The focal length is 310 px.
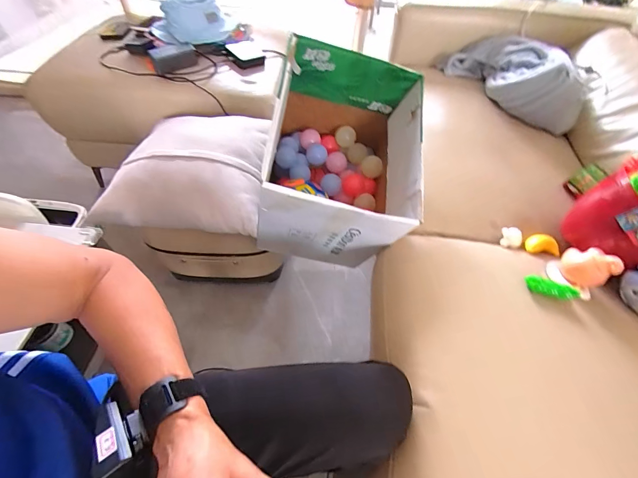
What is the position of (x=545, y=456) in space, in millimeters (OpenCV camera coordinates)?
(312, 299, 425)

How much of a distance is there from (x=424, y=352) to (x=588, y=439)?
232 millimetres

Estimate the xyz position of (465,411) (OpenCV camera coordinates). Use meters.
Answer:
(0.223, 0.262, 0.469)

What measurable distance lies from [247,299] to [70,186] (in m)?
1.373

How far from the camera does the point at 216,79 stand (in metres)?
0.951

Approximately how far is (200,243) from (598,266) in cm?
85.9

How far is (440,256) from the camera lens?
57.8cm

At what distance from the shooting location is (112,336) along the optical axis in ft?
1.089

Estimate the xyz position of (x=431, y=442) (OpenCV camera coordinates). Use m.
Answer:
(0.167, 0.301, 0.458)

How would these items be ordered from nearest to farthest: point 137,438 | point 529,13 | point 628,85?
point 137,438 → point 628,85 → point 529,13

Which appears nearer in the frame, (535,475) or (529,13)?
(535,475)

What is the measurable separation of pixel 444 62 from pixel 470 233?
738 mm

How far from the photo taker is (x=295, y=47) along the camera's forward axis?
1.993ft

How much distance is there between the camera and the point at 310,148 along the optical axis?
2.624 ft

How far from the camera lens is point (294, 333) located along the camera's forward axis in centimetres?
97.2

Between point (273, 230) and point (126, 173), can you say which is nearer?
point (273, 230)

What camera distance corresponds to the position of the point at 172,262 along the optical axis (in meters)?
0.919

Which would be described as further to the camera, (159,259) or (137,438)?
(159,259)

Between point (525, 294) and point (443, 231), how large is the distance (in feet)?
0.615

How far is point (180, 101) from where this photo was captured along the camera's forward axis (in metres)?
0.954

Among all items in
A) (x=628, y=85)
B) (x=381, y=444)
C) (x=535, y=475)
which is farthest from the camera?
(x=628, y=85)

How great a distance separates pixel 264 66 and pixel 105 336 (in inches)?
39.29

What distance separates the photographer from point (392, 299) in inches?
22.27
